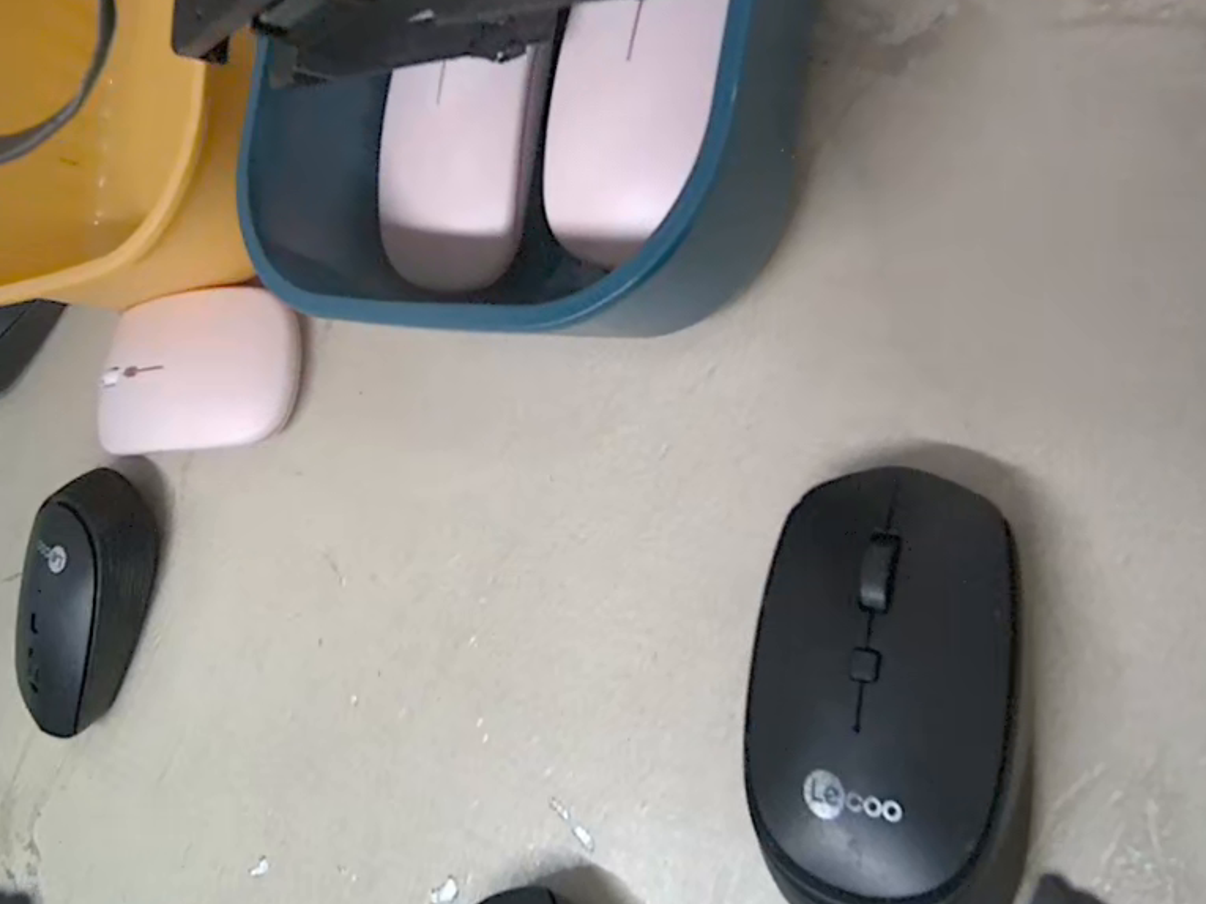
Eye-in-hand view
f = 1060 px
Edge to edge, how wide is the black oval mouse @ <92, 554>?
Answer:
51mm
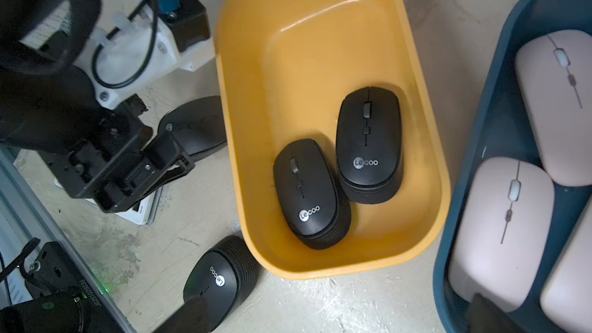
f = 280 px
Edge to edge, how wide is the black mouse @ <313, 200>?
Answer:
58mm
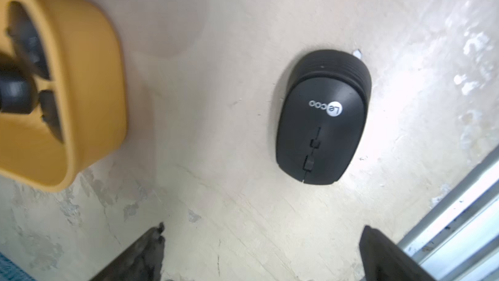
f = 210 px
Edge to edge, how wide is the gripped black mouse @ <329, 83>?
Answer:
54mm
